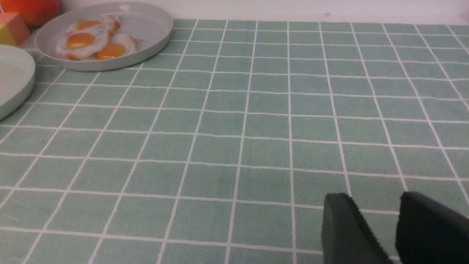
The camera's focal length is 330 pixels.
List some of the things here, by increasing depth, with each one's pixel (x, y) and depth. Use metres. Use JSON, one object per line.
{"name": "white plate", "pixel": [17, 67], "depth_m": 0.423}
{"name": "fried egg", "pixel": [75, 45], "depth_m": 0.448}
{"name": "fried egg", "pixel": [119, 45], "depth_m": 0.460}
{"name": "yellow and red block", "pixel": [14, 31], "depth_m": 0.469}
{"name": "fried egg", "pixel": [112, 22], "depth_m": 0.514}
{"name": "gray plate", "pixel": [151, 26], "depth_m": 0.516}

